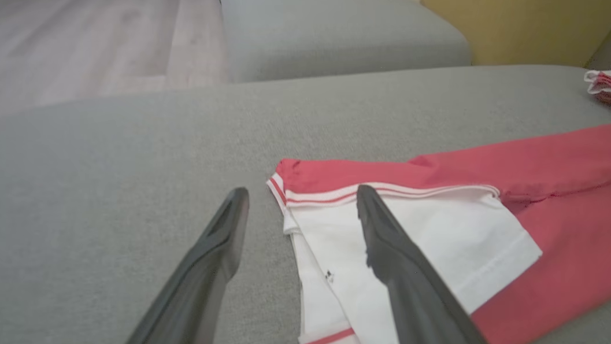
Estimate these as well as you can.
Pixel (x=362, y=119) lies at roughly thirty-two centimetres from the camera.
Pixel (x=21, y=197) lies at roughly twenty-three centimetres from the camera.
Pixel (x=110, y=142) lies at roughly twenty-eight centimetres from the camera.
